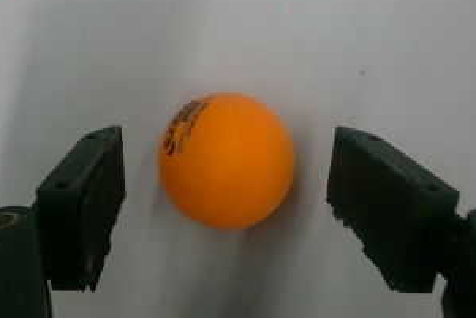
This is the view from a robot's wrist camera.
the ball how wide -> approximately 38 mm
